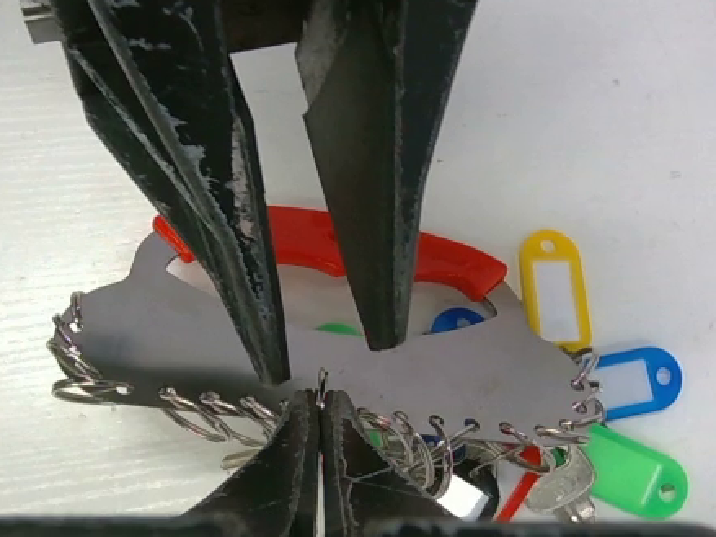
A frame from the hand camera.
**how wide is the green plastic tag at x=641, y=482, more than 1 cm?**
Yes

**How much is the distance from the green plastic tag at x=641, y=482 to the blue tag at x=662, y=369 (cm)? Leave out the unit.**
4.0

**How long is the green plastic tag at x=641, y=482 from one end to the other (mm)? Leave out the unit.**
35

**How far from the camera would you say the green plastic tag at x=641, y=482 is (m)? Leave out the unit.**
0.206

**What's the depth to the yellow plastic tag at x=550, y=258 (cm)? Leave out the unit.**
22.7

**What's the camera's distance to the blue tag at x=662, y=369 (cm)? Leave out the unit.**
21.9

